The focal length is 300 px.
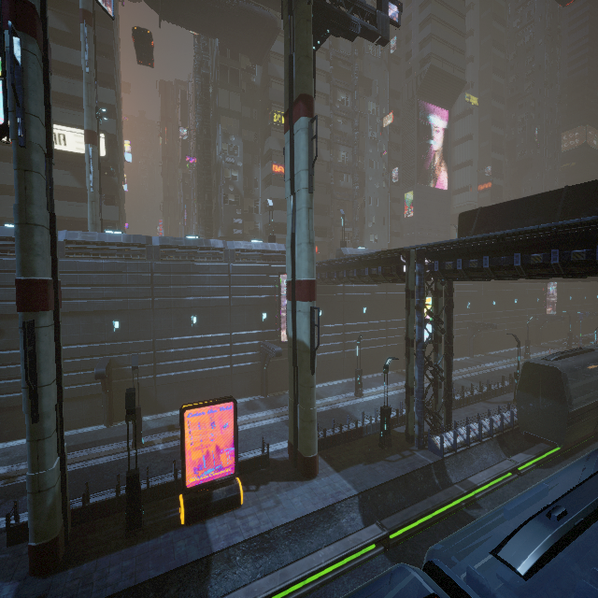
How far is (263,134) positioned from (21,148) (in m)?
34.6

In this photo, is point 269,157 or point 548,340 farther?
point 548,340

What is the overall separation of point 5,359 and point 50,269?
45.8 ft

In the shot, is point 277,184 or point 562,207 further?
point 277,184

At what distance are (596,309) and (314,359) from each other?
244 ft

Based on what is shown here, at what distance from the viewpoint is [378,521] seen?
13.0 m

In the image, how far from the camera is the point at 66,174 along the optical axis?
2964cm

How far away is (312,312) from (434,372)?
9.23m

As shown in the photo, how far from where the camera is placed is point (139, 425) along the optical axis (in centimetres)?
1862

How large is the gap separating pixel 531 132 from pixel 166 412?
10077 centimetres

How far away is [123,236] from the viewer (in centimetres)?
2283

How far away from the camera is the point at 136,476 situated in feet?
38.9

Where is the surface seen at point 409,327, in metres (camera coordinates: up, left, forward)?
(-1.75, -6.79, 18.34)

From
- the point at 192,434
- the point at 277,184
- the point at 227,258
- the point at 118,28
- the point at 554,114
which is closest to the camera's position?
the point at 192,434

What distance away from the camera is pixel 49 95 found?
1077cm

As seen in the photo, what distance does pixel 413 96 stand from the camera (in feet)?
167

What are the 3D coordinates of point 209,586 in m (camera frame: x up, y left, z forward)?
(-10.18, 3.16, 10.59)

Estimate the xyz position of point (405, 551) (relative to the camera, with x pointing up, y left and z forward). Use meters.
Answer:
(-10.40, -4.36, 12.30)

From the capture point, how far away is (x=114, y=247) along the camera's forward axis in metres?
22.2

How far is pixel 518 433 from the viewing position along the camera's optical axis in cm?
2042

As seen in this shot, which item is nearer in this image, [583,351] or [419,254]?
[419,254]

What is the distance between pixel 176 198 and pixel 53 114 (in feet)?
151

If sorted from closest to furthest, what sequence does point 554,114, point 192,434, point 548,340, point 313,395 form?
point 313,395, point 192,434, point 548,340, point 554,114
